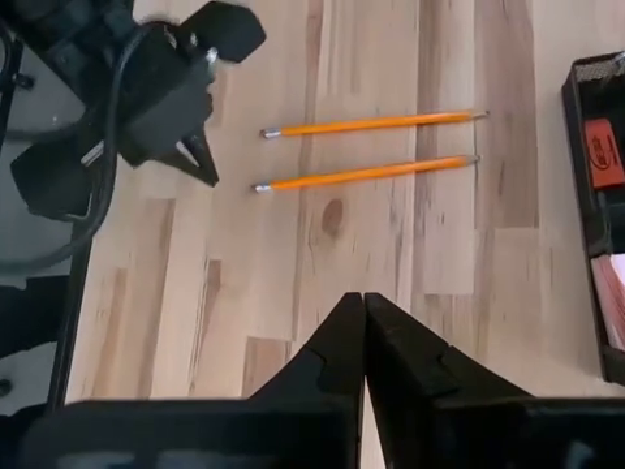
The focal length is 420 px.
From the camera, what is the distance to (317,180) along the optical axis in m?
0.348

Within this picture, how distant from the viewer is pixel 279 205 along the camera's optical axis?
35.9cm

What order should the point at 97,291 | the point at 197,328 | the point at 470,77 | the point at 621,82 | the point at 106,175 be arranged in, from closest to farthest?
1. the point at 106,175
2. the point at 621,82
3. the point at 470,77
4. the point at 197,328
5. the point at 97,291

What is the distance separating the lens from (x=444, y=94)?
32.9 centimetres

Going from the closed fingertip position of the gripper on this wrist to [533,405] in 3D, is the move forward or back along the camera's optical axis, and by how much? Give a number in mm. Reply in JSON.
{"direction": "back", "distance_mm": 74}

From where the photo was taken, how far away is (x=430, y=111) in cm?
33.1

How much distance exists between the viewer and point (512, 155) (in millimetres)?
303

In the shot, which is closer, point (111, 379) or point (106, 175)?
point (106, 175)

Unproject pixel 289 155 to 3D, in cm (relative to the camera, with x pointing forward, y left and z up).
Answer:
(36.4, 1.9, 6.8)

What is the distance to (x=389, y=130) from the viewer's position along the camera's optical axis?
339mm

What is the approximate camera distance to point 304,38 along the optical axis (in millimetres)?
384

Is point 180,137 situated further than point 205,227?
No

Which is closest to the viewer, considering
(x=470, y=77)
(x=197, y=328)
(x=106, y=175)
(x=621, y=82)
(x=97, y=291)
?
(x=106, y=175)

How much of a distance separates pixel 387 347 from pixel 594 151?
10.90 inches

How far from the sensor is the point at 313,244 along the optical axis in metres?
0.342

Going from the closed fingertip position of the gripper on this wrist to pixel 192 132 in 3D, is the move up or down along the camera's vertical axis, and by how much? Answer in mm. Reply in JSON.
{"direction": "up", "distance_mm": 80}

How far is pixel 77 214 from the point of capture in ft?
0.839

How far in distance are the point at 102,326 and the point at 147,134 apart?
237 mm

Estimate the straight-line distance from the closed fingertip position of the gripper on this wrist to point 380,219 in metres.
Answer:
0.224

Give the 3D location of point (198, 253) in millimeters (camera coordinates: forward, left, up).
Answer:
(377, 100, -17)

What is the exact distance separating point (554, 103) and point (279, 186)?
0.220 metres

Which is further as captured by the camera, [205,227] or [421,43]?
[205,227]

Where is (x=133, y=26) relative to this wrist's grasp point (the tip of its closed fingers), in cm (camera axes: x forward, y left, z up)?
(10.8, 10.6, 12.5)

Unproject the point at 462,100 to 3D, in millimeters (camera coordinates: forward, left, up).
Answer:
(323, -117, 104)

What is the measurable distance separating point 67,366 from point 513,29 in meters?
0.488

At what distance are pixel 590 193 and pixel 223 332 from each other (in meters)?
0.287

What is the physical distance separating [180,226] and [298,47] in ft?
0.639
